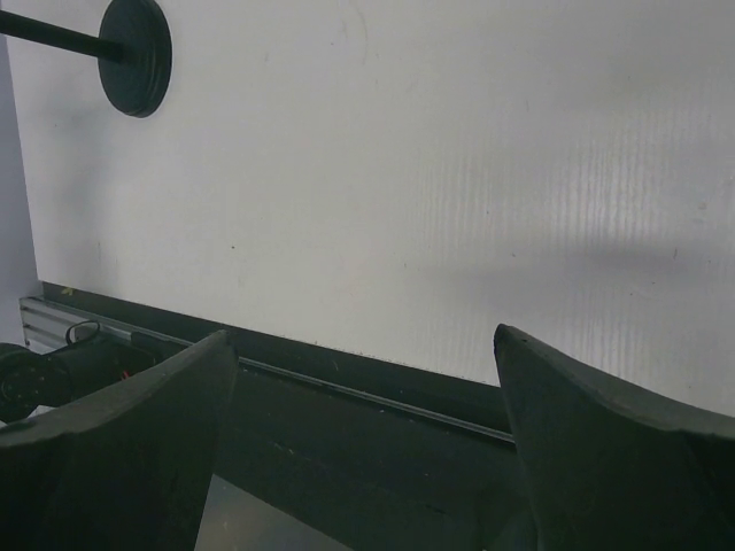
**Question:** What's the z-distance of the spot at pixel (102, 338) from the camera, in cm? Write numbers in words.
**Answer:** fifty-six centimetres

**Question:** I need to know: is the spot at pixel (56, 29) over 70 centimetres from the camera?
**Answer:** no

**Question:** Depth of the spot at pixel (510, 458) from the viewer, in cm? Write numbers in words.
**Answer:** twenty-seven centimetres

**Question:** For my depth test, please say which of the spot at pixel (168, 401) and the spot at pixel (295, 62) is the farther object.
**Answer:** the spot at pixel (295, 62)

